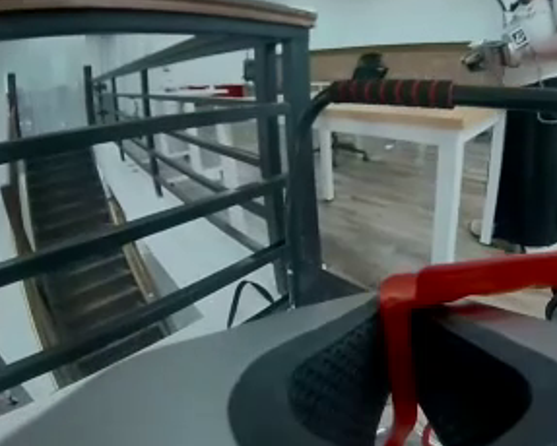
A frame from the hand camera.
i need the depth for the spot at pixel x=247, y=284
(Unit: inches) 48.0
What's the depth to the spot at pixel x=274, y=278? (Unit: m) 1.208
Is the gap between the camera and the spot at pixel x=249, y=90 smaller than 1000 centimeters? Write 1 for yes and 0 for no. 1
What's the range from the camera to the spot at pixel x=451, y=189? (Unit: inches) 25.7
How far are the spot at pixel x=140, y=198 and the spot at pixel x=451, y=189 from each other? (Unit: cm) 226.6
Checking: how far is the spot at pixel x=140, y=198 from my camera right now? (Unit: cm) 235.7
